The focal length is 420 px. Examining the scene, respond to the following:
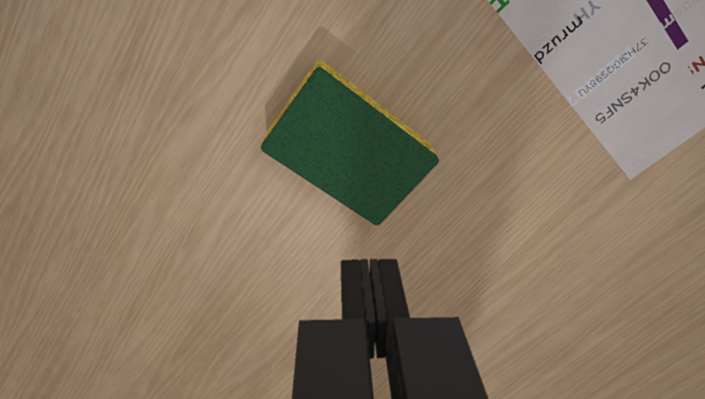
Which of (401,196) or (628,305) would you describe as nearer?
(401,196)

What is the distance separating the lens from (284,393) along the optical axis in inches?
14.51

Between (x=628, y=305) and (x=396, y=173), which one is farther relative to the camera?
(x=628, y=305)

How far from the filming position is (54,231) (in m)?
0.28

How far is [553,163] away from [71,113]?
0.30 metres

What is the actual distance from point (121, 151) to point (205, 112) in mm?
61

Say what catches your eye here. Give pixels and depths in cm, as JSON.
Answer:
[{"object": "sponge", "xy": [348, 144], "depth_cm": 23.0}]

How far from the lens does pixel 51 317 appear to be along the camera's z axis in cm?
31.3

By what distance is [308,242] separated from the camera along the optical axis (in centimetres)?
29.2

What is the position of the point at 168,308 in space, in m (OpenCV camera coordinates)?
(-0.142, 0.084, 0.315)

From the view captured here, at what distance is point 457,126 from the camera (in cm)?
25.6

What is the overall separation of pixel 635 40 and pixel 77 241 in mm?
371

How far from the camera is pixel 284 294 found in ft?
1.03

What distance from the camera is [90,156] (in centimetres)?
25.2

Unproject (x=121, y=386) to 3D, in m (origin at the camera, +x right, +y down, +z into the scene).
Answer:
(-0.201, 0.163, 0.354)

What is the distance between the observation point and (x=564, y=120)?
0.26 m

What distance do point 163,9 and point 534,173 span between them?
241 millimetres

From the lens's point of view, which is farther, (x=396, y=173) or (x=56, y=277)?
(x=56, y=277)
